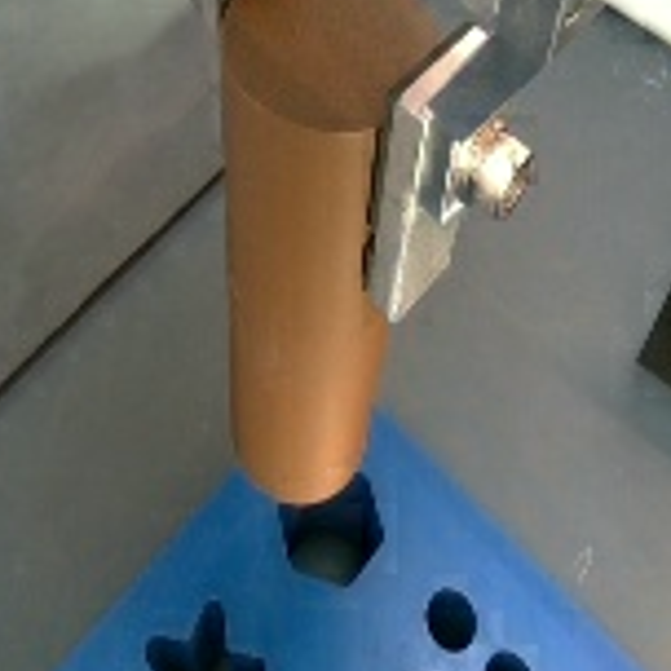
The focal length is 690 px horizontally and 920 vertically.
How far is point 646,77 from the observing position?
0.51 meters

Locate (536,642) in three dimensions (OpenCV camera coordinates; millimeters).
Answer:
(75, 86, 265)

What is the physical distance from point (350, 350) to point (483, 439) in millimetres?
224

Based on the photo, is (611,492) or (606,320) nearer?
(611,492)

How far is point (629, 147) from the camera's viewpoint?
0.47 metres

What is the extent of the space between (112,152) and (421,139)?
1.078ft

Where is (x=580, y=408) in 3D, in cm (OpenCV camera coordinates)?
(12.9, 2.9, 37.6)

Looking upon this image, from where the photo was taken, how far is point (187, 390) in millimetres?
371

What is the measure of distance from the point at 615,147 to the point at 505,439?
0.652 ft

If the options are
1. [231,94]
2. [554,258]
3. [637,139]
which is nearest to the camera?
[231,94]

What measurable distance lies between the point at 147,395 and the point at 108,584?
0.08 meters

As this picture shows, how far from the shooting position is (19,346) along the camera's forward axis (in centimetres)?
36.8

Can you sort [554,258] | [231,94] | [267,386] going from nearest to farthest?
[231,94] < [267,386] < [554,258]

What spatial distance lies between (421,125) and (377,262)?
0.03 meters

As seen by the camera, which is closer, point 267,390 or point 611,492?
point 267,390

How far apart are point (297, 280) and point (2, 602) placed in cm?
24.9

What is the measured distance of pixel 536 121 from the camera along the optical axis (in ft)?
1.59

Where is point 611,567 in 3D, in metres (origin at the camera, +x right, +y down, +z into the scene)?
(0.129, 0.082, 0.335)

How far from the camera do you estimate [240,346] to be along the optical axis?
0.17 metres

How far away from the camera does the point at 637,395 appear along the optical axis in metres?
0.38

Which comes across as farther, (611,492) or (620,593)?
(611,492)

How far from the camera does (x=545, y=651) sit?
26.3 centimetres

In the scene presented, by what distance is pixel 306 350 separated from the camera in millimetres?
152
